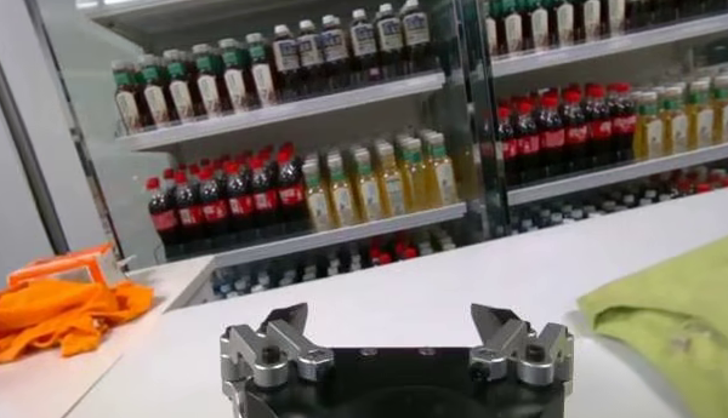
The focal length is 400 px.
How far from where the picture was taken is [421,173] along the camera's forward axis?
113.9 centimetres

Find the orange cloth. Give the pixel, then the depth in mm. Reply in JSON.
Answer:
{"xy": [49, 313], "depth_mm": 605}

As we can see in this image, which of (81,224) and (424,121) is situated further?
(81,224)

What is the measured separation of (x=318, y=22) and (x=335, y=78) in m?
0.39

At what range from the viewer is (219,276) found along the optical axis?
1.31 m

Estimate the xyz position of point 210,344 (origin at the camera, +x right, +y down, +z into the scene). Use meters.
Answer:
(-0.189, 0.168, 0.491)

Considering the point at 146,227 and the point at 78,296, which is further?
the point at 146,227

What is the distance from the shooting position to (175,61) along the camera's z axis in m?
1.07

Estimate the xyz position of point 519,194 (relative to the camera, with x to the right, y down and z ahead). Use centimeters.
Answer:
(44.1, -4.1, 111.9)

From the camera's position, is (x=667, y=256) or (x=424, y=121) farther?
(x=424, y=121)

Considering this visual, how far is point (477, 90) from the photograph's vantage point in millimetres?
980

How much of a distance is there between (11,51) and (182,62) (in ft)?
3.65

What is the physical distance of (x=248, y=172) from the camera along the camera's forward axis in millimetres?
1123

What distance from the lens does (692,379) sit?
29.6 centimetres

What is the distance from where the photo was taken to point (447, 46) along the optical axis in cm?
102.1

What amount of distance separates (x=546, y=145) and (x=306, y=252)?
834mm

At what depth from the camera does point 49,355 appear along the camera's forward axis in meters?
0.55

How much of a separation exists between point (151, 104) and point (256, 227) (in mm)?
430
